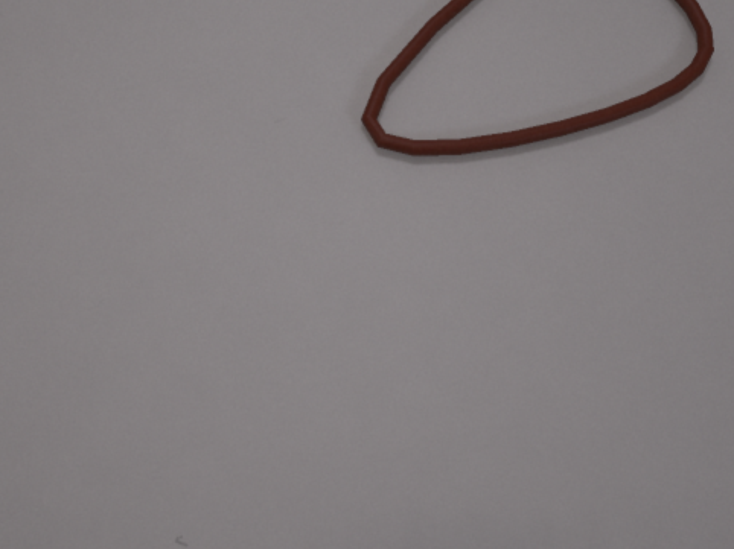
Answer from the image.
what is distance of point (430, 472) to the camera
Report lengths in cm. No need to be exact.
19 cm
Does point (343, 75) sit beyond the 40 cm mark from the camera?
No
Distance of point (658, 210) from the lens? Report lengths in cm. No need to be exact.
22 cm
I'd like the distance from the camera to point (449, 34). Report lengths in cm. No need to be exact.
24 cm
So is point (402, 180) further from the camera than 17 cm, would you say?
Yes
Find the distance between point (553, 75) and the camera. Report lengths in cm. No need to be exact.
24 cm
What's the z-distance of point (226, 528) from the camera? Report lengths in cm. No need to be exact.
18 cm
